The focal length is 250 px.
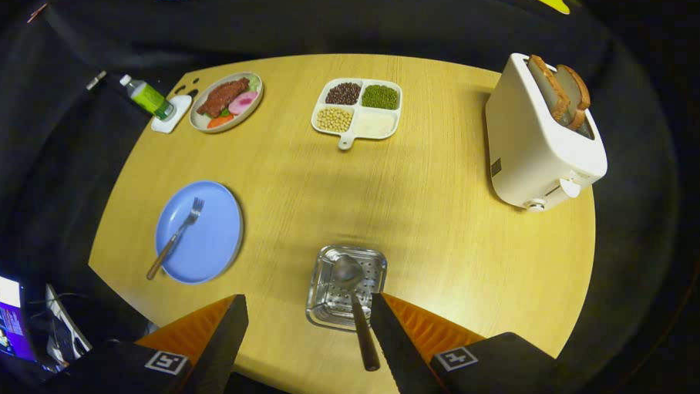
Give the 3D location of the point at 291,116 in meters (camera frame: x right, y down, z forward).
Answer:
(-0.110, -0.182, 0.466)

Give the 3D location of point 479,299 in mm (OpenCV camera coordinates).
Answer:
(180, 153, 283)

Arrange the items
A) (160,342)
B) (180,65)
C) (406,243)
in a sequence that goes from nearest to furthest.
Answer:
(160,342)
(406,243)
(180,65)

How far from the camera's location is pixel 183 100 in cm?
56.2

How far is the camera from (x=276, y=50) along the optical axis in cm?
58.5

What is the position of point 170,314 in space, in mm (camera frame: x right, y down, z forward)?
(-320, 253, 329)

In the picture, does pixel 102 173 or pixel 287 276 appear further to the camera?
pixel 102 173

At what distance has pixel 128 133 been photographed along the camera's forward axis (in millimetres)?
744

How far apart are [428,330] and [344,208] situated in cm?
27.9

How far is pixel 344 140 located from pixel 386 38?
14.73 inches

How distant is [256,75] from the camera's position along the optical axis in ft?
1.676

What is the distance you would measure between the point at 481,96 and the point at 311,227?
0.442 metres

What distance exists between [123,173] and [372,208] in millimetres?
692

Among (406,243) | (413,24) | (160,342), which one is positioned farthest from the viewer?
(413,24)

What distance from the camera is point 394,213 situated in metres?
0.353

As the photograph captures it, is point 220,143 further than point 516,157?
Yes

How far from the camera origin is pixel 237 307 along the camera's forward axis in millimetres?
122

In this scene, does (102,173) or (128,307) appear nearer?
(102,173)

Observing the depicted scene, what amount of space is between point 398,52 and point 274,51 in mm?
345

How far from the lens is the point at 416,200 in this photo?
0.357m

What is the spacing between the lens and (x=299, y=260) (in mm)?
345

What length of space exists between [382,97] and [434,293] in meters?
0.383

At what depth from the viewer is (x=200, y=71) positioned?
651mm
